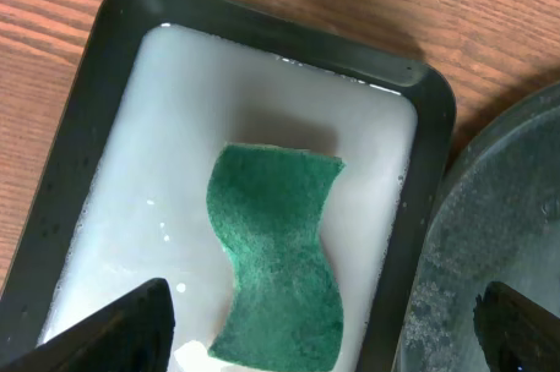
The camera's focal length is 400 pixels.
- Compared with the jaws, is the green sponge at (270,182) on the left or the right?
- left
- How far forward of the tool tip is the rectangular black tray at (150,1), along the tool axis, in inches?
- 6.0 in
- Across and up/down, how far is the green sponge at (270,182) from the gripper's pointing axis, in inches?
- left 1.1 in, then down 1.1 in
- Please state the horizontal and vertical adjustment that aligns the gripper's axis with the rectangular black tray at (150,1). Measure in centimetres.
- left 9.3 cm, then up 5.6 cm
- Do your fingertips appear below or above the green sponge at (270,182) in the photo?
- below
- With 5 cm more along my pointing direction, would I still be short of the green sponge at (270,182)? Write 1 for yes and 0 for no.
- 1
